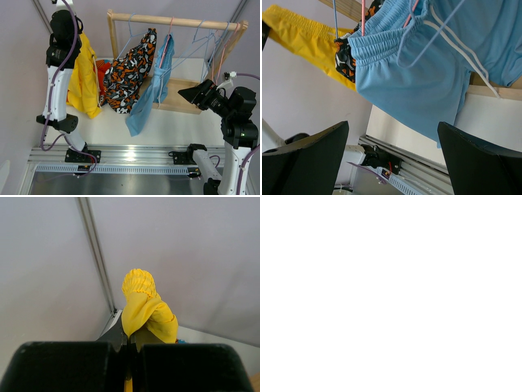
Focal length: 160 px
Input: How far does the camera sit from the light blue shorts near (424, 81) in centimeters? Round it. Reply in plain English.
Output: The camera depth at the light blue shorts near (424, 81) is 31 cm.
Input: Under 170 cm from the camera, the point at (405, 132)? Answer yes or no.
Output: yes
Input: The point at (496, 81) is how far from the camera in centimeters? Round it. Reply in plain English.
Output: The point at (496, 81) is at a depth of 45 cm.
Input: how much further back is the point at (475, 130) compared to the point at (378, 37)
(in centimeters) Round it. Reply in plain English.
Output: The distance from the camera to the point at (475, 130) minus the distance to the point at (378, 37) comes out to 26 cm.
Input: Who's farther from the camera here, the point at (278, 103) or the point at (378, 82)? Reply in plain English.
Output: Of the point at (278, 103) and the point at (378, 82), the one with the larger depth is the point at (278, 103).
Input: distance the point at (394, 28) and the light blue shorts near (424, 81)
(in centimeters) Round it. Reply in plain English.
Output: The actual distance between the point at (394, 28) and the light blue shorts near (424, 81) is close to 11 cm.
